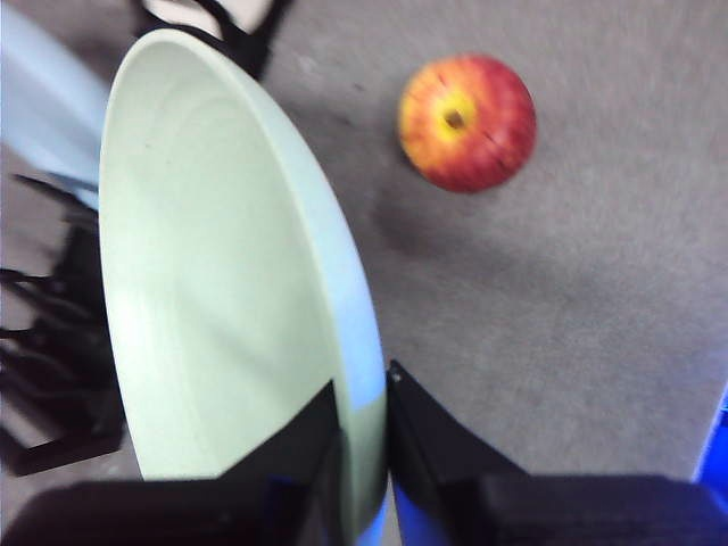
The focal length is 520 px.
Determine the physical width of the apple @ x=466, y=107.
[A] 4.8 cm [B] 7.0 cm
B

